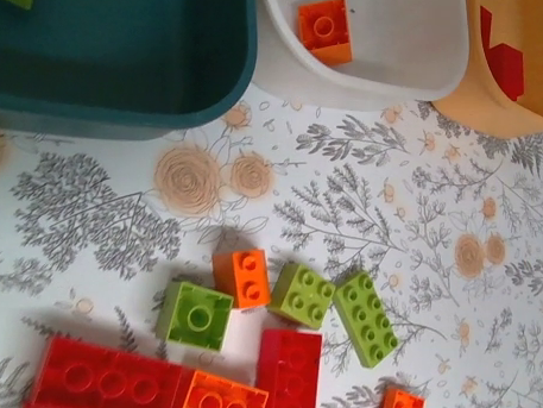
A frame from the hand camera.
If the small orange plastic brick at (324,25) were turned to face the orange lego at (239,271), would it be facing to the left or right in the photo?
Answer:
Left.
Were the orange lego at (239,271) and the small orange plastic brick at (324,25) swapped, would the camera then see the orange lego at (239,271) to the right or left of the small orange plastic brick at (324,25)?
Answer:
Right.
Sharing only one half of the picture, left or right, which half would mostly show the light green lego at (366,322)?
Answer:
Right.
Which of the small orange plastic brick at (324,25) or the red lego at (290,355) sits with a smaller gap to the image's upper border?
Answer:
The small orange plastic brick.
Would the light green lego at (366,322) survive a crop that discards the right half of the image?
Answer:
No.
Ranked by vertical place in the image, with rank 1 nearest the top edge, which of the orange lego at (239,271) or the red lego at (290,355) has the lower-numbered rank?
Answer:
The orange lego.
